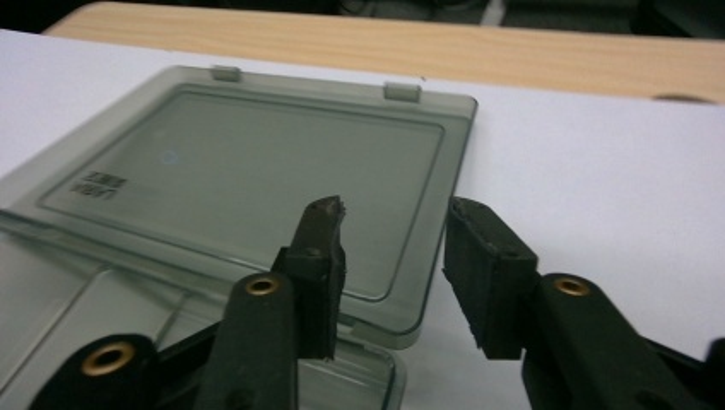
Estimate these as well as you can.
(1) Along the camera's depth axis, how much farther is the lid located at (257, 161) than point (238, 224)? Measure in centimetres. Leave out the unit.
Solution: 2.7
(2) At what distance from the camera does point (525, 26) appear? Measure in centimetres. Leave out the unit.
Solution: 132.9
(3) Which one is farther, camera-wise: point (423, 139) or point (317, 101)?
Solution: point (317, 101)
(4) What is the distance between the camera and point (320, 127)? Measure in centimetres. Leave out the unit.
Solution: 20.8
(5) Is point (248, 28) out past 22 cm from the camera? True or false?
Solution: True.
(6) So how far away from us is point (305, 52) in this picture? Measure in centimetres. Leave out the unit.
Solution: 29.4
